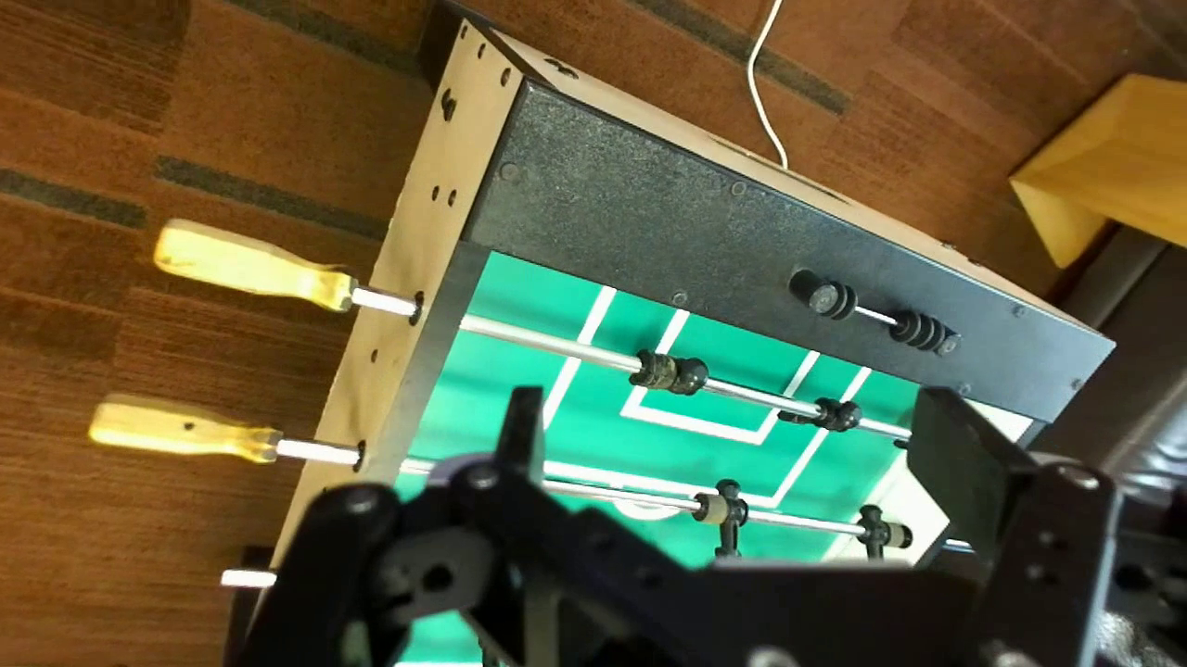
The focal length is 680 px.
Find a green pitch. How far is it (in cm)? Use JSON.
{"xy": [690, 441], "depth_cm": 82.9}
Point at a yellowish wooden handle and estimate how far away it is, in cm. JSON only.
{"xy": [204, 253], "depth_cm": 45.9}
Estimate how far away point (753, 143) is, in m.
1.624
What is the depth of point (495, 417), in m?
0.718
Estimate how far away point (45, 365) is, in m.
1.468
